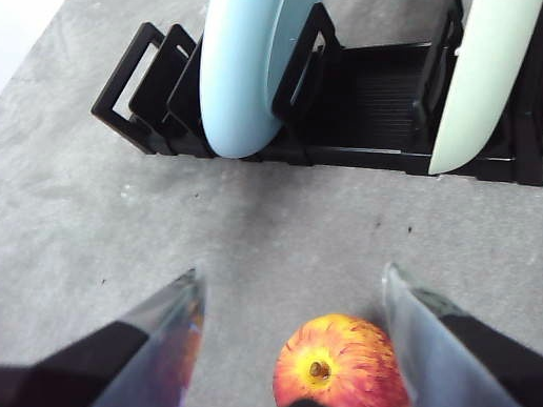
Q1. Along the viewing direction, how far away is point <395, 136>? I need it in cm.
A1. Approximately 36.5 cm

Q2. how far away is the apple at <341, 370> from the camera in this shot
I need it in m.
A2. Approximately 0.247 m

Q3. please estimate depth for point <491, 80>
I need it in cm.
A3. Approximately 20.4 cm

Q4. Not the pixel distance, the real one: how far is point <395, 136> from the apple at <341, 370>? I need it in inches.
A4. Approximately 7.5 in

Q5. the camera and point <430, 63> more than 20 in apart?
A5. No

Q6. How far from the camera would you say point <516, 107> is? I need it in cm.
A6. Approximately 24.6 cm

